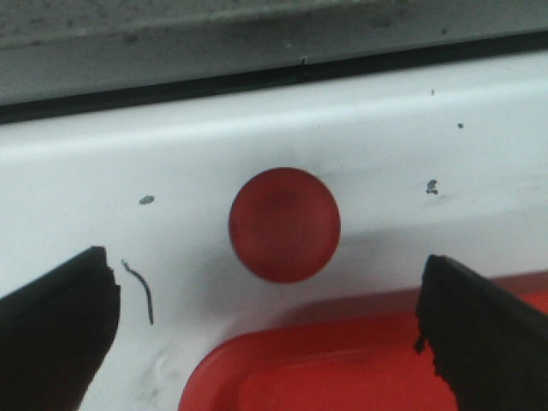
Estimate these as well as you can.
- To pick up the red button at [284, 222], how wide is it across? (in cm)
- 3.8 centimetres
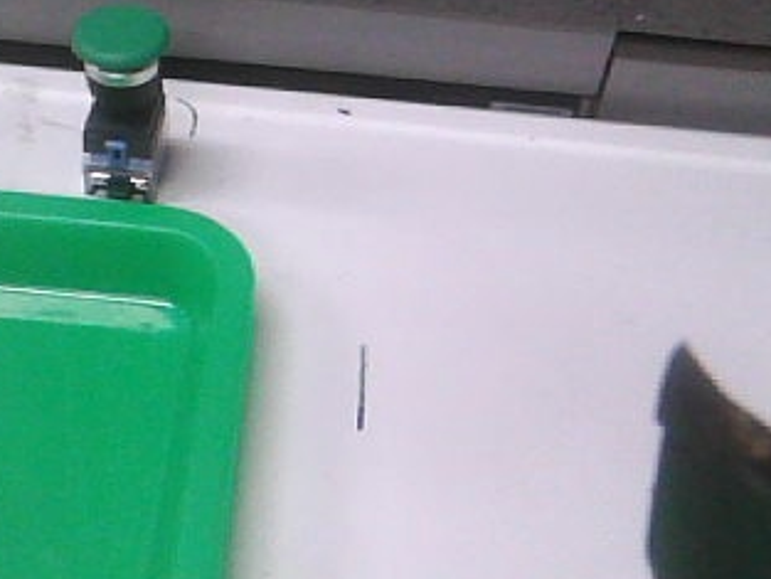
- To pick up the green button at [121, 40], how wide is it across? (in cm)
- 3.7 centimetres
